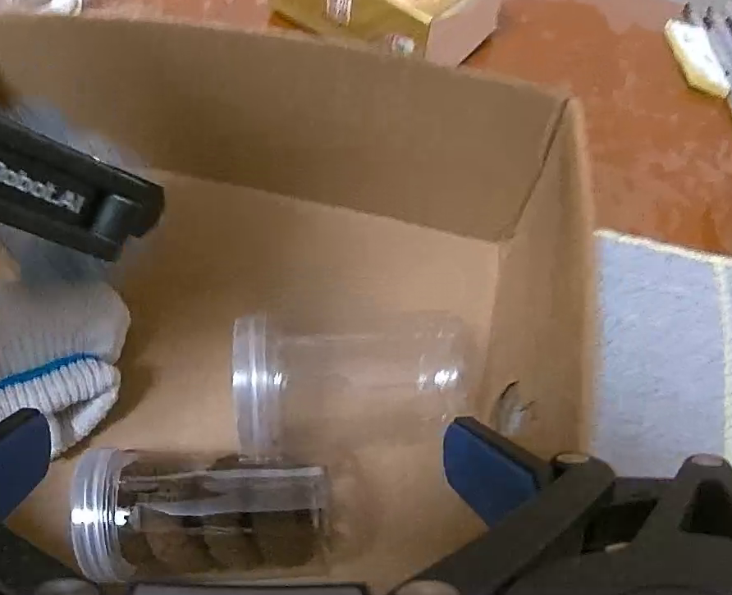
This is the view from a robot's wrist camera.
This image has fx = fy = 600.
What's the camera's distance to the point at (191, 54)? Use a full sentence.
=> The z-distance from the camera to the point at (191, 54) is 0.234 m.
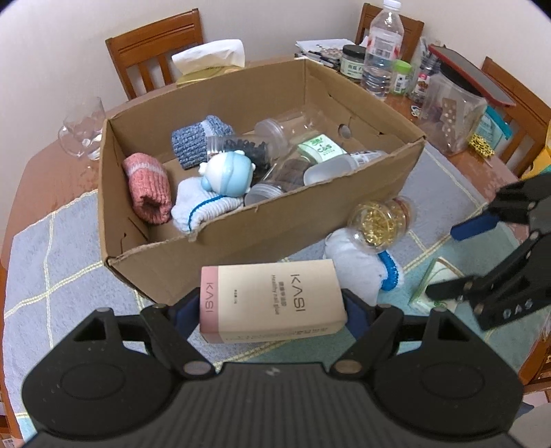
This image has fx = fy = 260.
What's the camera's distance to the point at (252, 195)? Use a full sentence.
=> The z-distance from the camera to the point at (252, 195) is 0.244 m.
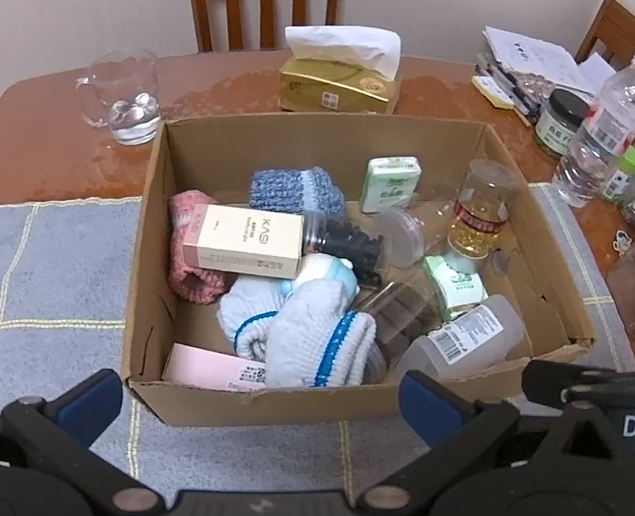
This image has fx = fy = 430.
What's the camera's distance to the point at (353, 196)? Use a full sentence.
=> The z-distance from the camera to the point at (353, 196) is 0.410 m.
